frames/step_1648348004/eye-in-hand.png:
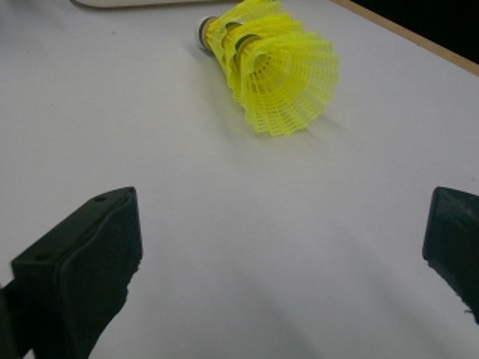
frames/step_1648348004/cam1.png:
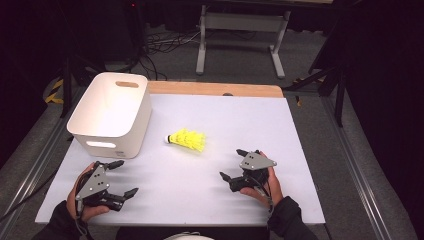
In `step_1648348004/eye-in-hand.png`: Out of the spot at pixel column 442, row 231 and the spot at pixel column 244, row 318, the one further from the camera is the spot at pixel column 244, row 318.
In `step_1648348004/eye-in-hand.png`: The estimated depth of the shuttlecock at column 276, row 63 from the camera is 22.2cm.
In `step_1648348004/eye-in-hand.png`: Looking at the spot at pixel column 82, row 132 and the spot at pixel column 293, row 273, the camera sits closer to the spot at pixel column 293, row 273.
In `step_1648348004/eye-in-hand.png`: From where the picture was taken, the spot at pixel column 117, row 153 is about 18.3cm away.
